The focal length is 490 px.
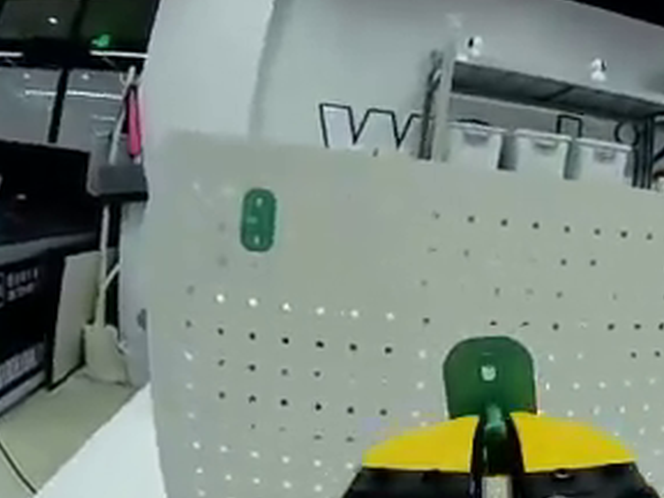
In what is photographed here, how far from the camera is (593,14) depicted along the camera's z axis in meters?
2.580

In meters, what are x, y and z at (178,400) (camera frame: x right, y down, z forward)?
(-0.132, 0.123, 0.376)

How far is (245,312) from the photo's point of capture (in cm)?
36.3

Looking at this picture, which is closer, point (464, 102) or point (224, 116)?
point (224, 116)

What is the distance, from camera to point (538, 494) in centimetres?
6.7

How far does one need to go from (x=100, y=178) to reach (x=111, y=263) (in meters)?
0.477

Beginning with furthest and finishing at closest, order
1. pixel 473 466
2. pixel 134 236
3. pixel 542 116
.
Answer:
pixel 542 116, pixel 134 236, pixel 473 466

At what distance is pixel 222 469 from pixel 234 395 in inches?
2.90

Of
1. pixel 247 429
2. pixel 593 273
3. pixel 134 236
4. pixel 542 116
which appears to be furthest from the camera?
pixel 542 116

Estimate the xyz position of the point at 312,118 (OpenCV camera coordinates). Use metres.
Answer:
(-0.131, -0.731, 2.730)

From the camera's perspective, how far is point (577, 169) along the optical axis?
2.120m

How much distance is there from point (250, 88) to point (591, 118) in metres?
2.065

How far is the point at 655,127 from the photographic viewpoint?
2.569 m

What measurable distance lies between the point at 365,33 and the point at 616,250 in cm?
266.0

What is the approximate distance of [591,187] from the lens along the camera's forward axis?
0.335 m

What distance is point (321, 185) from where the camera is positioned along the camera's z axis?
1.146 feet

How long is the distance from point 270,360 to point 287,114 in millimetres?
2526

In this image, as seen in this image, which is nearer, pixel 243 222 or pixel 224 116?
pixel 243 222

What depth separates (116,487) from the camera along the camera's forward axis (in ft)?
1.535

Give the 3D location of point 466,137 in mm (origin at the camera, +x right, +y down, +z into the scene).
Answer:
(616, -518, 2148)

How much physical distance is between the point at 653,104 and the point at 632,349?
250.2 cm

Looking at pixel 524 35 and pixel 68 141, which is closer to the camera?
pixel 524 35

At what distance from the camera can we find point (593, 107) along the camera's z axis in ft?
8.028
